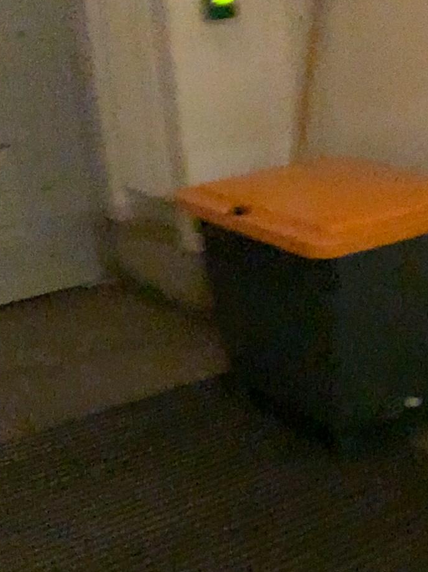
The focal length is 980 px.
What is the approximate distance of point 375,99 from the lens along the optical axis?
3.43 metres

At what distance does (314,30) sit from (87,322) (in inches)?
56.0

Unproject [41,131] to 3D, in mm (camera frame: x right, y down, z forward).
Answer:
(-709, -629, 4103)

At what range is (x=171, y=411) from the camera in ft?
10.1

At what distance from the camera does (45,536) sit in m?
2.47

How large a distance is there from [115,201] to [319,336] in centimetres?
188

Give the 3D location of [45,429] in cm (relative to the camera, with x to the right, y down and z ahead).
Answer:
(-52, 45, 303)

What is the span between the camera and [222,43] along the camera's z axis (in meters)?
3.59

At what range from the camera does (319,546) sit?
7.62 ft

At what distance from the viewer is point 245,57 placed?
361 centimetres

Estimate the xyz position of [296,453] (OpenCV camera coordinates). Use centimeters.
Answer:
(23, 48, 276)

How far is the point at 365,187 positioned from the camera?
269 cm

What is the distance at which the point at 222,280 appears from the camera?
3.16m

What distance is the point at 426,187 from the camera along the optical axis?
2.63m
